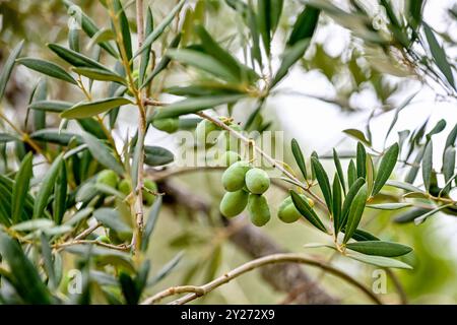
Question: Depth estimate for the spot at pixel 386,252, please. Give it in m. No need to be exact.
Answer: It's about 0.70 m away.

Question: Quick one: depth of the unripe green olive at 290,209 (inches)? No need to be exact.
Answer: 29 in.

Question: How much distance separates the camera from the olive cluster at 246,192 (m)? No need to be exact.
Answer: The depth is 0.74 m.

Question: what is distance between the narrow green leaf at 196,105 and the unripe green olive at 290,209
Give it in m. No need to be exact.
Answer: Just about 0.14 m.

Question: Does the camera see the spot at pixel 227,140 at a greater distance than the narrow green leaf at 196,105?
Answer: Yes

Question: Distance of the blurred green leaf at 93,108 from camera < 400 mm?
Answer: No

